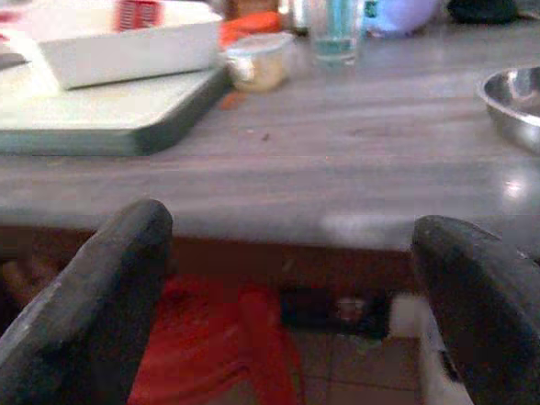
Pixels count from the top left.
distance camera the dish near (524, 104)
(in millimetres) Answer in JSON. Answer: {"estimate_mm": 259}
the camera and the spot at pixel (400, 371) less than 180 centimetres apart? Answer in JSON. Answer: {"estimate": true}
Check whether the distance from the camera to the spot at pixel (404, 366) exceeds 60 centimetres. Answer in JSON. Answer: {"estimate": true}
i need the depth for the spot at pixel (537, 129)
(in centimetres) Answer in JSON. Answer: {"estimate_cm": 20.6}
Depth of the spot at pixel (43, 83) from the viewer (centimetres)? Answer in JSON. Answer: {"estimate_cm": 37.1}
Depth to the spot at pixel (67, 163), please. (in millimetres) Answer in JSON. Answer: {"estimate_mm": 255}
